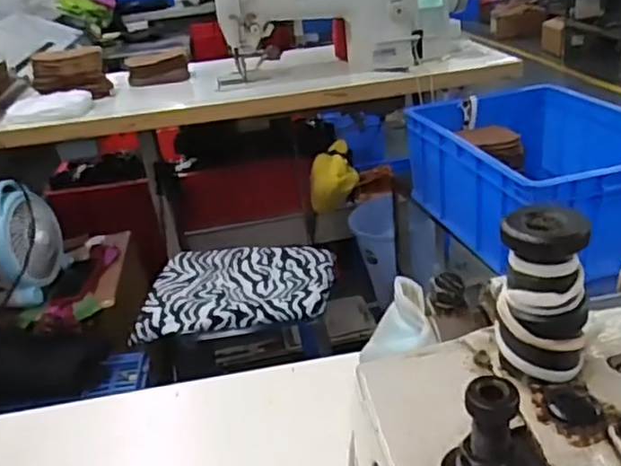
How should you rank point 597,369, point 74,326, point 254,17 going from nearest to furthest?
point 597,369 < point 74,326 < point 254,17

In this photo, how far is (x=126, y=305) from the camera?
5.851 ft

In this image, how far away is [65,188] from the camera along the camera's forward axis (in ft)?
6.856

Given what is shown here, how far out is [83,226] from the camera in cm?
207.7

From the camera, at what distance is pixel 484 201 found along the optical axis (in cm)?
117.8

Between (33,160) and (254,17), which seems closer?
(254,17)

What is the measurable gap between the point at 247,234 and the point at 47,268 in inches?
28.78

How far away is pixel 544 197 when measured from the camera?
1.003 meters

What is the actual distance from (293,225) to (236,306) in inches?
34.42

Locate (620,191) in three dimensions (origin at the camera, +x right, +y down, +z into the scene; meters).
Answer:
(0.501, -0.067, 1.025)

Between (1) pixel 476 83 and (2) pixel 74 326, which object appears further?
(1) pixel 476 83

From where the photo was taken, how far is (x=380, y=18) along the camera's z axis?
166.3cm

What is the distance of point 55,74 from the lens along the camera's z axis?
1601 mm

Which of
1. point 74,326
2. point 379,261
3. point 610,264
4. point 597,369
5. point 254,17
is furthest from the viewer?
point 379,261

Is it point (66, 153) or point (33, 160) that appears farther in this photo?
point (33, 160)

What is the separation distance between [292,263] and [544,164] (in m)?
0.729

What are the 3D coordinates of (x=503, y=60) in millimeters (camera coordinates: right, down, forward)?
(503, -445, 1675)

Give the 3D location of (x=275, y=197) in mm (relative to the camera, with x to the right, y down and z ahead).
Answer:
(-108, -111, 2078)

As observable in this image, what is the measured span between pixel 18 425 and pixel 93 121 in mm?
1115

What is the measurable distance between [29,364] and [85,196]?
1.066m

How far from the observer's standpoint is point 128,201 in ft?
6.751

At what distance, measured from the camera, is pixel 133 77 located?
183.9cm

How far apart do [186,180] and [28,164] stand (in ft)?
1.642
